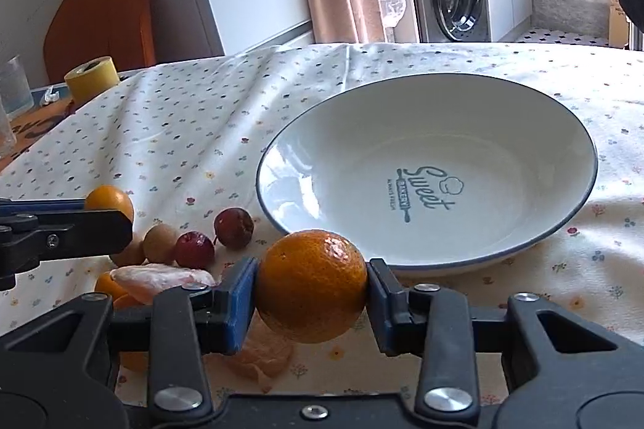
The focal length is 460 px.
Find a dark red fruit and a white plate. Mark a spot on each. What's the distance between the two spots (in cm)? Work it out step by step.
Dark red fruit: at (233, 223), depth ≈ 27.6 cm
White plate: at (439, 173), depth ≈ 29.7 cm
Offset in the image plane ≈ 13.5 cm
Depth offset = 29.7 - 27.6 = 2.1 cm
Straight-line distance = sqrt(offset in the image plane^2 + depth offset^2) = sqrt(13.5^2 + 2.1^2) = 13.7 cm
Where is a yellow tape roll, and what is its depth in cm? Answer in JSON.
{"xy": [86, 81], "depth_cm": 60.1}
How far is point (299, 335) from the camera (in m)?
0.12
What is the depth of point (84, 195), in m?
0.38
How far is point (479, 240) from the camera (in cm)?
23.8
